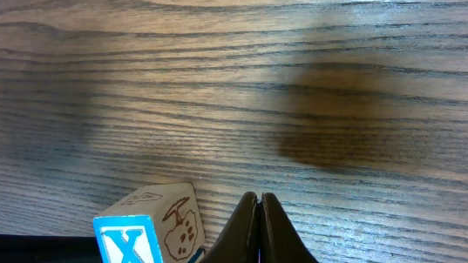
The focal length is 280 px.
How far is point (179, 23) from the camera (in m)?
0.122
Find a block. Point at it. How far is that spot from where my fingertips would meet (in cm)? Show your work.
Where the fingertips would meet: at (257, 209), depth ≈ 9.5 cm
Block: at (149, 231), depth ≈ 10.5 cm
Forward = object depth - fingertip depth = 10.5 - 9.5 = 1.0 cm
Right of the fingertips ≈ -4.0 cm
Down from the fingertips ≈ 1.2 cm
Distance = √(forward² + right² + down²) = √(1.0² + (-4.0)² + 1.2²) = 4.3 cm
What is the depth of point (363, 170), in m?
0.109
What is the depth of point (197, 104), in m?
0.125
